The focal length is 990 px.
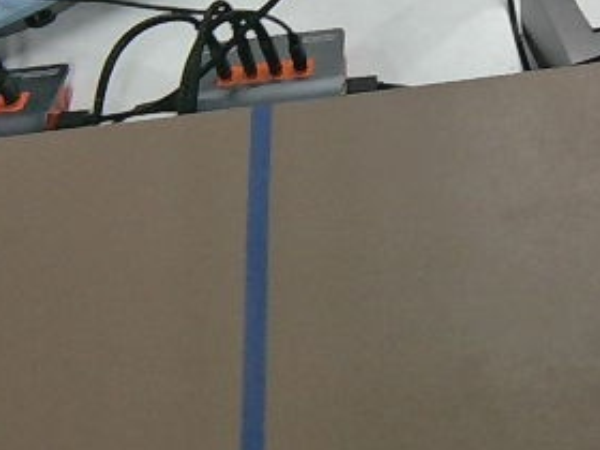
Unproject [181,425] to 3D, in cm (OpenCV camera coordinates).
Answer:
(-4.7, 8.1, 42.4)

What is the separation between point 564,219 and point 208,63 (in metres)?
0.24

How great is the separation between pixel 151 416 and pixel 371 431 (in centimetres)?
9.2

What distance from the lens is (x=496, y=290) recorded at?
41.8cm

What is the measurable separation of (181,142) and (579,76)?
0.635 ft

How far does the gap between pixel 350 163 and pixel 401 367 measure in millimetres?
102

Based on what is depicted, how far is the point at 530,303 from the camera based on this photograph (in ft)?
1.35

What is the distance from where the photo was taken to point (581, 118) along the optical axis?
445 millimetres

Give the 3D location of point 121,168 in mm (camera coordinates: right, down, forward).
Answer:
(-84, -28, 489)

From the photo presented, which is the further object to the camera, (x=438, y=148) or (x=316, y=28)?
(x=316, y=28)

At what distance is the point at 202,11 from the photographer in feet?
1.91

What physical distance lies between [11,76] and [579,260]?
1.270 ft

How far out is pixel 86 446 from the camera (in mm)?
430

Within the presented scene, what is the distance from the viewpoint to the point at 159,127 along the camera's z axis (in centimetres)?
49.4

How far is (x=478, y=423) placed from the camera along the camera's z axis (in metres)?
0.40

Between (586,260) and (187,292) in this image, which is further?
(187,292)

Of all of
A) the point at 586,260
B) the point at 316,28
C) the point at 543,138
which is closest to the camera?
the point at 586,260

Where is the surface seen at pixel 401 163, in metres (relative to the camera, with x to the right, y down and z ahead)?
(0.047, -0.028, 0.456)

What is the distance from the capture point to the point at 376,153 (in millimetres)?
461

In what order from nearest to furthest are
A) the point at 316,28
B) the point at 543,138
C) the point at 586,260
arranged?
the point at 586,260 → the point at 543,138 → the point at 316,28

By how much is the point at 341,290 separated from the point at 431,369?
0.176 ft

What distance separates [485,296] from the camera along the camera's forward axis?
0.42 m

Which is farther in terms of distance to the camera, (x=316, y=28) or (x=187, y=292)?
(x=316, y=28)
